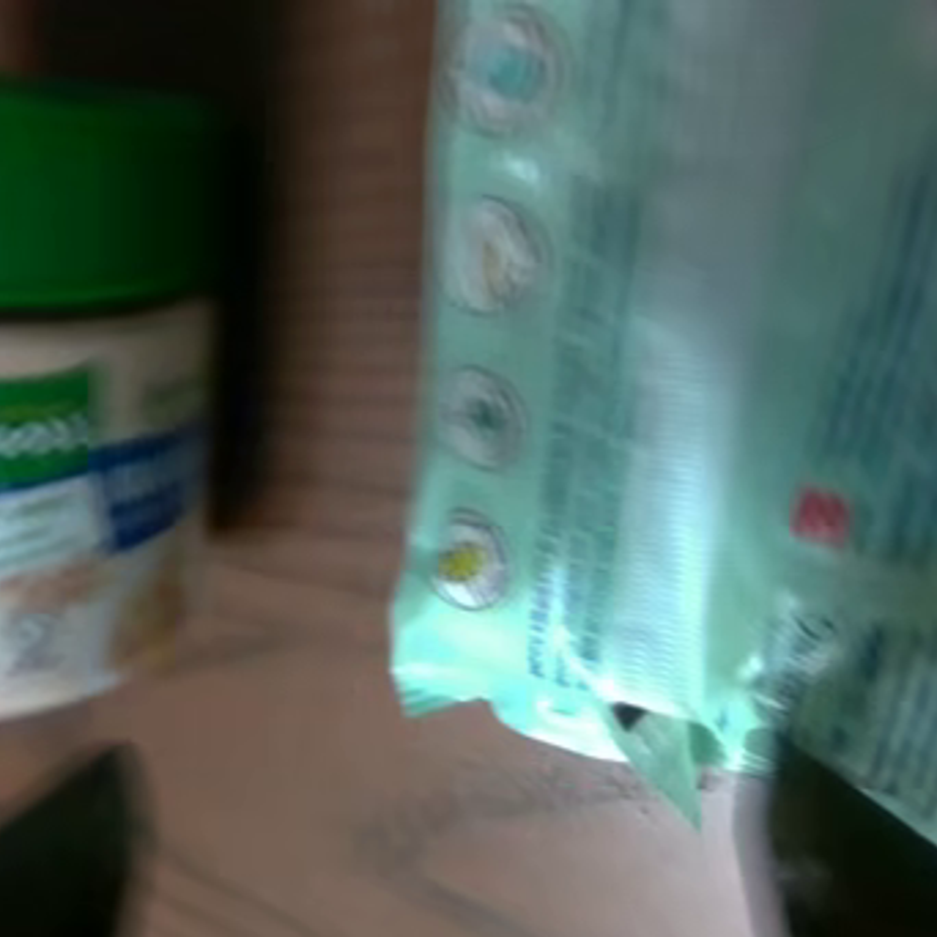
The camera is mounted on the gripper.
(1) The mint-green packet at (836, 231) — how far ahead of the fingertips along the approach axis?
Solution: About 0.010 meters
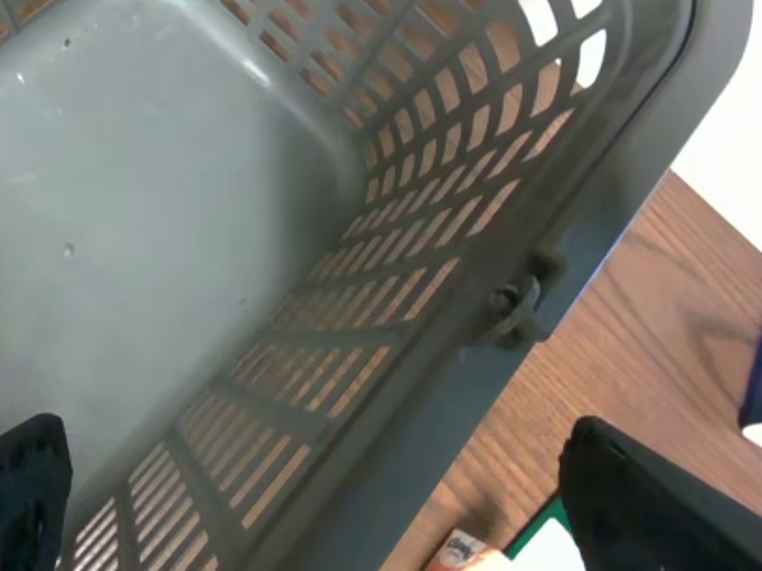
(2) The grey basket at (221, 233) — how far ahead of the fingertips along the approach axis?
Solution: About 0.278 meters
